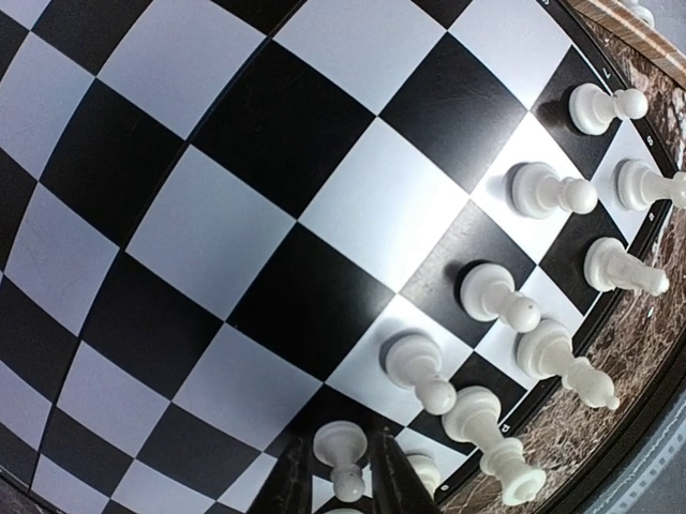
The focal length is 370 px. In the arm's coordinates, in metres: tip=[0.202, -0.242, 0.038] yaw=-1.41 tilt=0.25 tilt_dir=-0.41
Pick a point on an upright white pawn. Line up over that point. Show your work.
Upright white pawn: at (345, 463)
Where the gripper would land: (342, 453)
Gap right in the picture ≈ 0.000 m
Gap up in the picture ≈ 0.000 m
Picture right, in the arm's axes = (cos(yaw), sin(yaw)) = (cos(-1.41), sin(-1.41)) = (0.160, -0.987)
Picture up, in the arm's axes = (-sin(yaw), cos(yaw)) = (0.987, 0.160)
Move = gap right × picture right + gap up × picture up = 0.000 × (0.160, -0.987) + 0.000 × (0.987, 0.160) = (0.000, 0.000) m
Target = tip + move = (0.202, -0.242) + (0.000, 0.000) = (0.202, -0.242) m
Length of the move = √(0.000² + 0.000²) = 0.000 m
Lined up already (within 0.02 m)? 0.000 < 0.02, so yes
